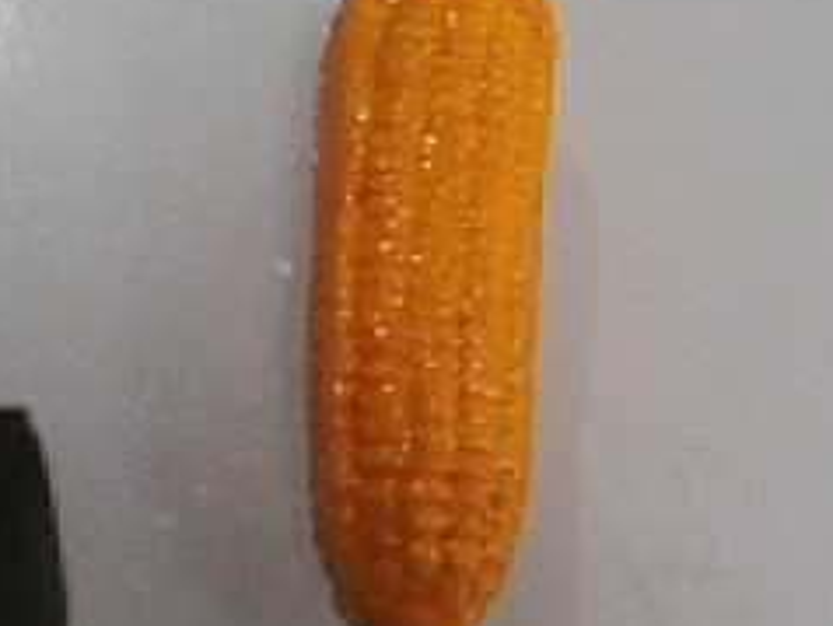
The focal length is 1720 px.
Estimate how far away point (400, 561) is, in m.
0.28
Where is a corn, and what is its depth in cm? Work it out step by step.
Pixel: (442, 36)
Endpoints: (313, 303), (536, 318)
Span in the image = √((536 − 313)² + (318 − 303)²) = 224 px
True span ≈ 3.9 cm
Distance from the camera = focal length × true span ÷ span in the image = 1720 × 3.9 ÷ 224 = 29.9 cm
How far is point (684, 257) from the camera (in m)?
0.35
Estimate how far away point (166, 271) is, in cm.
34.0
